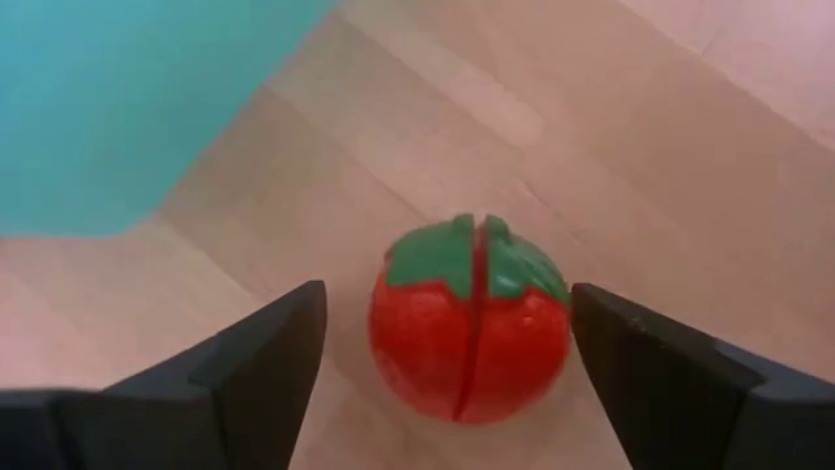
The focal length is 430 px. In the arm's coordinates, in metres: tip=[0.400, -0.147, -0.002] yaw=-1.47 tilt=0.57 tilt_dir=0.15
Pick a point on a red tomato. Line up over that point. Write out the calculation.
Red tomato: at (470, 325)
Going straight down, the gripper lands at: (456, 304)
Offset right in the image ≈ 0.000 m
Offset up in the image ≈ -0.006 m
Image right, in the arm's axes = (cos(yaw), sin(yaw)) = (cos(-1.47), sin(-1.47)) = (0.101, -0.995)
Image up, in the arm's axes = (-sin(yaw), cos(yaw)) = (0.995, 0.101)
Move = offset right * image right + offset up * image up = 0.000 * (0.101, -0.995) + (-0.006) * (0.995, 0.101) = (-0.006, -0.001) m
New position = tip + move = (0.400, -0.147) + (-0.006, -0.001) = (0.394, -0.148) m
Distance to move = sqrt((-0.006)^2 + (-0.001)^2) = 0.006 m
Lined up to begin with (within 0.02 m)? 0.006 < 0.02, so yes
